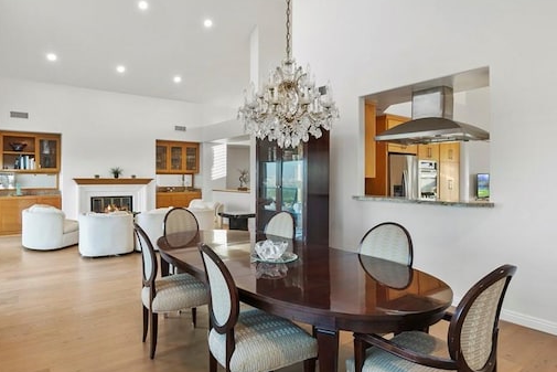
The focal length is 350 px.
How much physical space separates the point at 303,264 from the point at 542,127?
2272 mm

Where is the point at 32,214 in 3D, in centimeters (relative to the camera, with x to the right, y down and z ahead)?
(-412, 48, 564)

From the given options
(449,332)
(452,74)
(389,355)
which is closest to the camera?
(449,332)

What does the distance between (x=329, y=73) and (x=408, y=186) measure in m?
2.09

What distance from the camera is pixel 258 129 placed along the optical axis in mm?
2967

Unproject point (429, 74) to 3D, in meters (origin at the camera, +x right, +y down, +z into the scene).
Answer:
(1.50, -1.11, 3.54)

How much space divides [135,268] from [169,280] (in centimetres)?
239

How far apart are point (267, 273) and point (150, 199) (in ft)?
24.1

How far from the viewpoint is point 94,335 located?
2.79 metres

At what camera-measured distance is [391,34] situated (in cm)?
386

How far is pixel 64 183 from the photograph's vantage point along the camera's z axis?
299 inches

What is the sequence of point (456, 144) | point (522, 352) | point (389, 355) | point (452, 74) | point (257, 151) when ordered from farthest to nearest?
1. point (456, 144)
2. point (257, 151)
3. point (452, 74)
4. point (522, 352)
5. point (389, 355)

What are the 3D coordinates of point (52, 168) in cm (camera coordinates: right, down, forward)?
(-516, -41, 766)

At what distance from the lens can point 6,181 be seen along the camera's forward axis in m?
7.31

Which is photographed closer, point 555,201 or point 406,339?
point 406,339

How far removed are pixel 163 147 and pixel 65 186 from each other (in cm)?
258

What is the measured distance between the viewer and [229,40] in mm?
6793

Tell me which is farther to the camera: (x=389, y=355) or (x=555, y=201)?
(x=555, y=201)

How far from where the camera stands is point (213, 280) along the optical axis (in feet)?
6.03

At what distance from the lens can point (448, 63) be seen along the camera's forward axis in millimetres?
3418

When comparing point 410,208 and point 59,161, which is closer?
point 410,208

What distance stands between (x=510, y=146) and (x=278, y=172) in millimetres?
2582

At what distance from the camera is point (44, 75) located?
23.1 ft
